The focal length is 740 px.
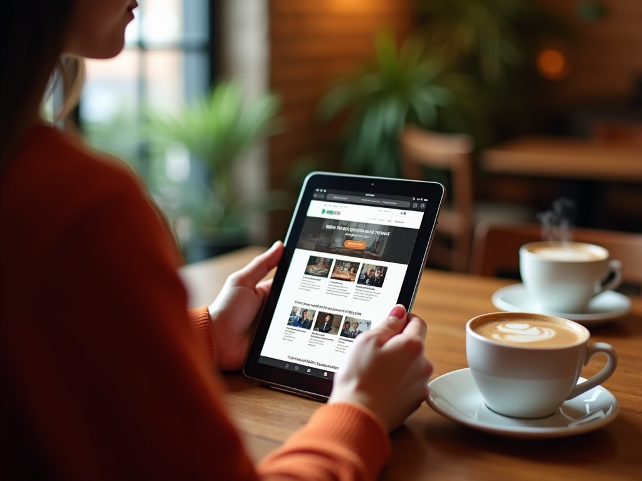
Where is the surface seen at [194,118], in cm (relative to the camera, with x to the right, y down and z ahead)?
(-53, -51, 309)

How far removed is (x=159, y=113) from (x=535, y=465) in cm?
272

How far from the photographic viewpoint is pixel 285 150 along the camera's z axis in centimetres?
378

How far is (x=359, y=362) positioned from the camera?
715 mm

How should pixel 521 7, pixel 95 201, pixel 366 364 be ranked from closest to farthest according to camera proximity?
1. pixel 95 201
2. pixel 366 364
3. pixel 521 7

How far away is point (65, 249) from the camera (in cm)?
49

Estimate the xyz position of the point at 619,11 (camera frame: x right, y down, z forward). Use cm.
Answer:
(201, -154, 499)

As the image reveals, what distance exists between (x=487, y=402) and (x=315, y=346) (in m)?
0.20

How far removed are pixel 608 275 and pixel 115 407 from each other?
0.94 m

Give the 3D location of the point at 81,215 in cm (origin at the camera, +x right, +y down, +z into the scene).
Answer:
(-16, -2, 49)

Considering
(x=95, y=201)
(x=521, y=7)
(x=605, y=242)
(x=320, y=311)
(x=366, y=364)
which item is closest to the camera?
(x=95, y=201)

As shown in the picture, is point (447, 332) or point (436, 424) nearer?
point (436, 424)

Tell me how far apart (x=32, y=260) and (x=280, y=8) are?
3351 mm

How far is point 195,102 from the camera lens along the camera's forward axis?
11.4ft

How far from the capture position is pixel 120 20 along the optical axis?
65 cm

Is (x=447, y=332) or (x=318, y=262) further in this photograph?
(x=447, y=332)

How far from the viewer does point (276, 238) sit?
389 cm

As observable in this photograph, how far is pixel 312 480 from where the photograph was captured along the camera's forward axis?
1.94ft

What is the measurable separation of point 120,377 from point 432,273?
1.01 m

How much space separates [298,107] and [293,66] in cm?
21

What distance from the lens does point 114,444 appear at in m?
0.51

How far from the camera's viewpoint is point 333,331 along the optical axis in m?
0.85

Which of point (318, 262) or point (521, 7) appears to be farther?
point (521, 7)
